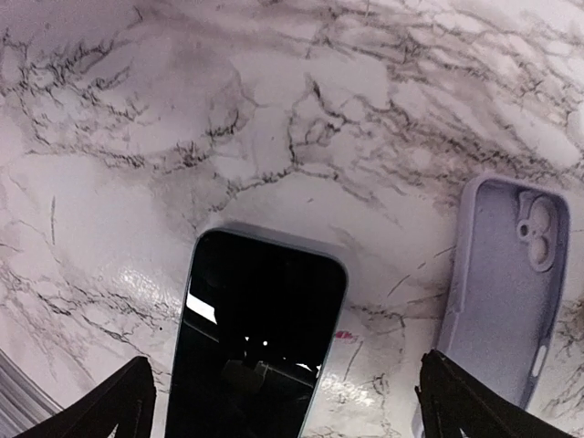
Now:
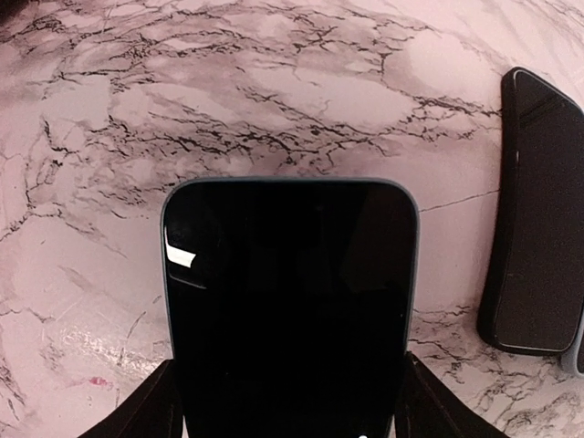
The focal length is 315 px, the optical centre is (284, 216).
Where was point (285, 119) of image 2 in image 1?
[516, 147]
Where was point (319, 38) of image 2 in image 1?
[534, 87]
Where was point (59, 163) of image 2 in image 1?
[336, 129]
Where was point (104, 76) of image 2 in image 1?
[378, 60]
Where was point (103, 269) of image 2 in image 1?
[378, 235]
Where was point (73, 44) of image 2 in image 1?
[333, 14]
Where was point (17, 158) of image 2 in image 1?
[275, 109]
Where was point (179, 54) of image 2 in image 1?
[445, 66]
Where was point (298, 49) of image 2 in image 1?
[523, 93]
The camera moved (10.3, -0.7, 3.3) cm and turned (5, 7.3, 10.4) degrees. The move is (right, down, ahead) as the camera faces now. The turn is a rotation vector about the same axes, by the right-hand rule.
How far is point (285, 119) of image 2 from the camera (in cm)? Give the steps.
Same point in image 1: (516, 147)
Lens distortion: too large to triangulate
Depth ≈ 12.6 cm
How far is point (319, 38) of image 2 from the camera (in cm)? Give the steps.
Same point in image 1: (534, 87)
Lens distortion: too large to triangulate
Depth ≈ 13.3 cm
